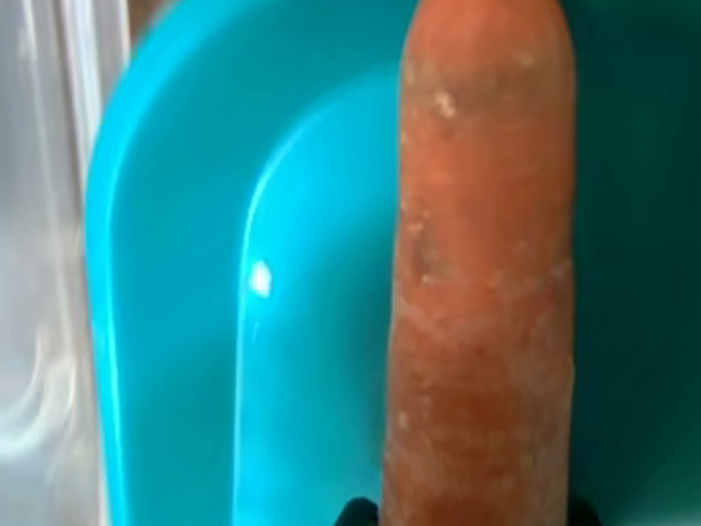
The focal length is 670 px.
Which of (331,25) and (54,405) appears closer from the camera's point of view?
(331,25)

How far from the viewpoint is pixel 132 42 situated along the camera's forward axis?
0.336 ft

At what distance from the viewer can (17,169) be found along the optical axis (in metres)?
0.118

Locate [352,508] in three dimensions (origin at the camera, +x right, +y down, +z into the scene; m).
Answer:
(0.000, 0.033, 0.089)

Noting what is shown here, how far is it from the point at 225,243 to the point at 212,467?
0.046 m

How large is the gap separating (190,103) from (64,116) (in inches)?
1.25

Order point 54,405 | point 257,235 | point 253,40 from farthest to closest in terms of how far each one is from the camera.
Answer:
point 54,405
point 257,235
point 253,40

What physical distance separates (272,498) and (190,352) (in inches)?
1.35

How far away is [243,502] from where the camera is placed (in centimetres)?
13.2

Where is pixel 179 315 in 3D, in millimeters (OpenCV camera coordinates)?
(-26, 8, 111)

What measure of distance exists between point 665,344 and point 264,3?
6.3 cm

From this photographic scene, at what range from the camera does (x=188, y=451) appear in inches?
4.87

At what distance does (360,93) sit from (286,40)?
0.012 meters

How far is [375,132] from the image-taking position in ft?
0.297

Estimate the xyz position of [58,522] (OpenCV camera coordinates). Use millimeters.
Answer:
(-65, 59, 160)

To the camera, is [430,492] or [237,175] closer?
[430,492]

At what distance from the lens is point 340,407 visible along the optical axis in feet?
0.368

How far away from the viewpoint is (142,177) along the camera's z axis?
0.097 m

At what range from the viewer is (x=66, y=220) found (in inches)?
4.75

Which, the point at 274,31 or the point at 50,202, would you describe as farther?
the point at 50,202

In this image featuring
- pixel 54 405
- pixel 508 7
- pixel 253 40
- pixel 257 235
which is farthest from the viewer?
pixel 54 405

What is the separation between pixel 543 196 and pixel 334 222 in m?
0.040

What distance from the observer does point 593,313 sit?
0.272 feet
